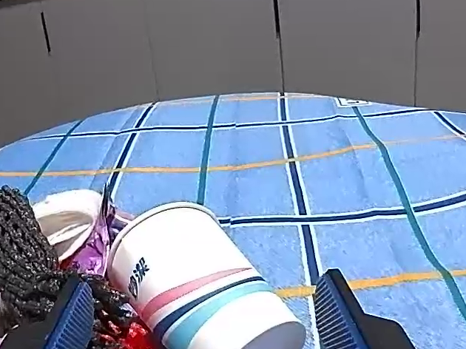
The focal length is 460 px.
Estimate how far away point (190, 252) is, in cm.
20.8
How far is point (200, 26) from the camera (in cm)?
140.2
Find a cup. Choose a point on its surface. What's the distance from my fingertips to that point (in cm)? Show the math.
Where the fingertips would meet: at (202, 293), depth: about 12.9 cm
Cup: at (198, 294), depth: about 18.9 cm
Ahead = object depth - fingertip depth = 18.9 - 12.9 = 6.0 cm
Right of the fingertips: about -0.1 cm
Down from the fingertips: about 1.8 cm
Total distance = sqrt(ahead^2 + right^2 + down^2) = sqrt(6.0^2 + (-0.1)^2 + 1.8^2) = 6.3 cm
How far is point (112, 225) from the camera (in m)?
0.254
